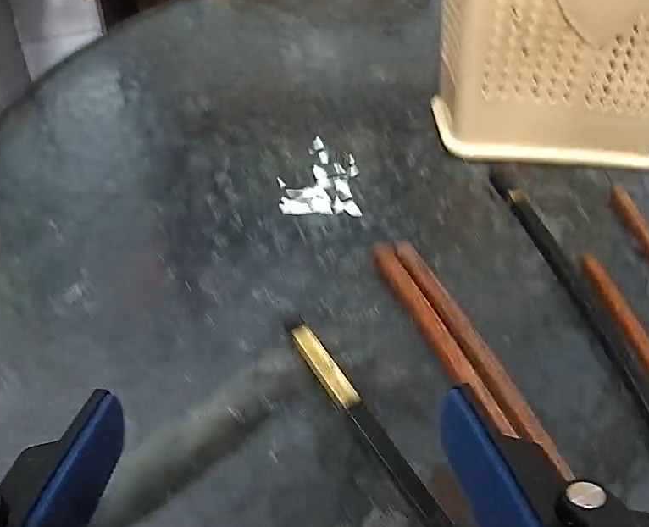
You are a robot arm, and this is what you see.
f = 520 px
The z-distance from the camera to the spot at <409, 151> is 0.269 m.
The distance from the camera to the black chopstick at pixel <370, 430> is 0.160 m.
From the viewpoint of this photo, the spot at <391, 513> is 0.141 m away.
The picture puts the spot at <483, 391> at a depth of 0.162 m.
